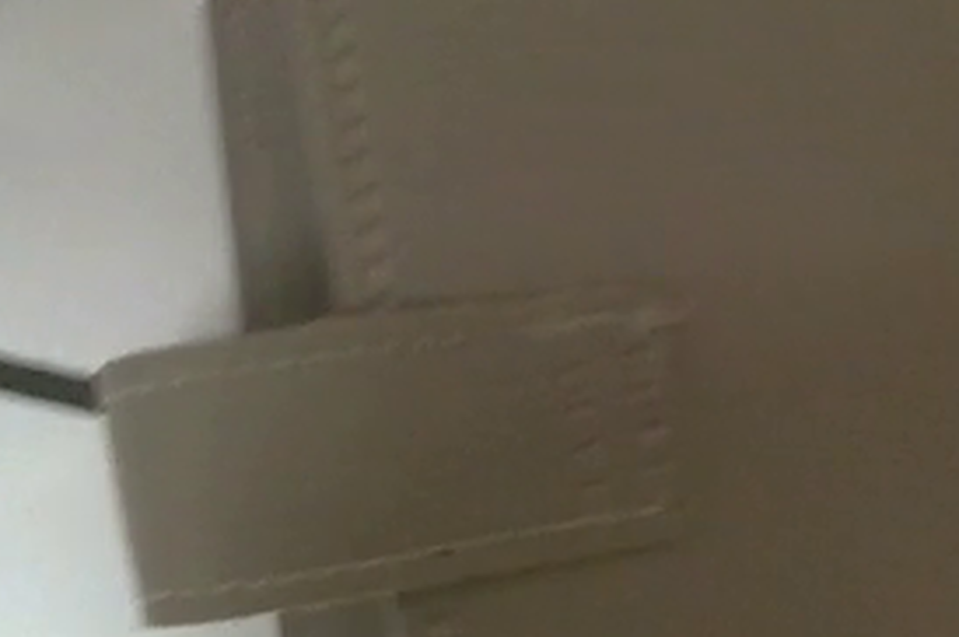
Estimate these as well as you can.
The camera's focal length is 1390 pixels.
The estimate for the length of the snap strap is 46 mm.
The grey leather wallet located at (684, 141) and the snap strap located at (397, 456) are 40 mm apart.
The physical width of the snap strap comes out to 22 mm.
